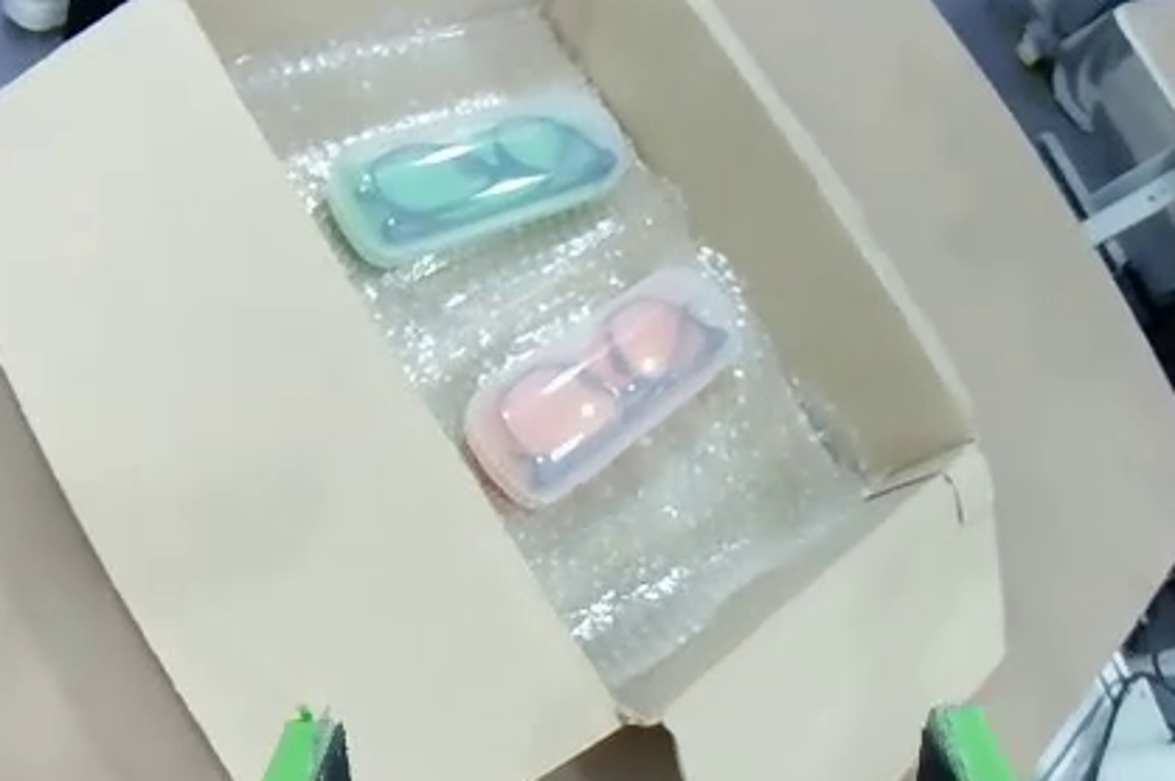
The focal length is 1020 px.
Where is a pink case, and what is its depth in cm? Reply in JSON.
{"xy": [557, 414], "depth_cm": 47.4}
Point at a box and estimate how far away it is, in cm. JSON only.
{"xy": [265, 495], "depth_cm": 34.0}
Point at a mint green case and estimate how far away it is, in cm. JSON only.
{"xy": [445, 186], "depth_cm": 46.6}
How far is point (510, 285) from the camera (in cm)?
49.1
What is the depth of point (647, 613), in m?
0.463
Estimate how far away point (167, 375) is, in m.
0.340
